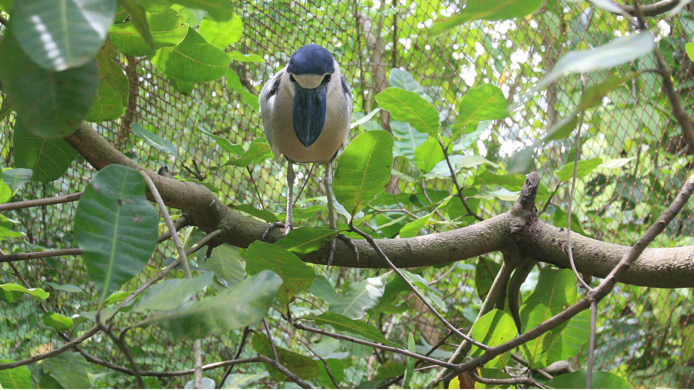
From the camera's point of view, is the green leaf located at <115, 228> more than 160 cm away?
nope
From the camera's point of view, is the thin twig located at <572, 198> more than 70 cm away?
yep
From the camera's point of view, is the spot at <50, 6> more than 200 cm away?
nope
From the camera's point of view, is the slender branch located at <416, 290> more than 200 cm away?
nope
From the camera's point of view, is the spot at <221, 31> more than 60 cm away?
yep
